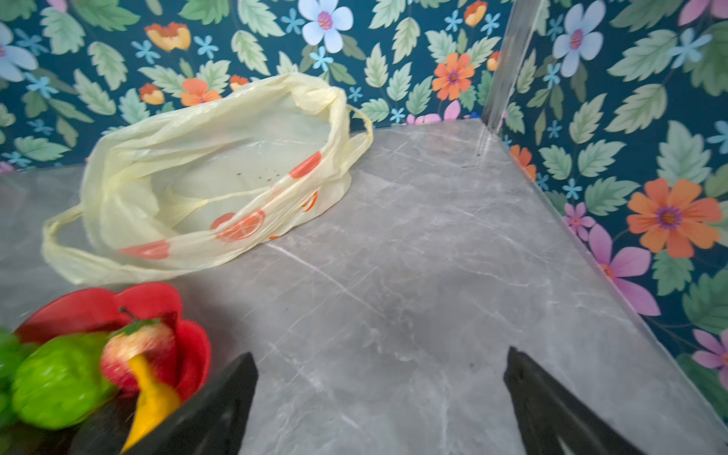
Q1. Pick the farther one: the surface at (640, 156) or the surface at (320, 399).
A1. the surface at (640, 156)

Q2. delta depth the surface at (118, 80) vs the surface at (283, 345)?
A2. roughly 15.2 cm

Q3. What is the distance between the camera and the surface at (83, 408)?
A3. roughly 21.1 cm

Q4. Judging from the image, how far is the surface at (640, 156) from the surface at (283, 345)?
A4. roughly 48.7 cm

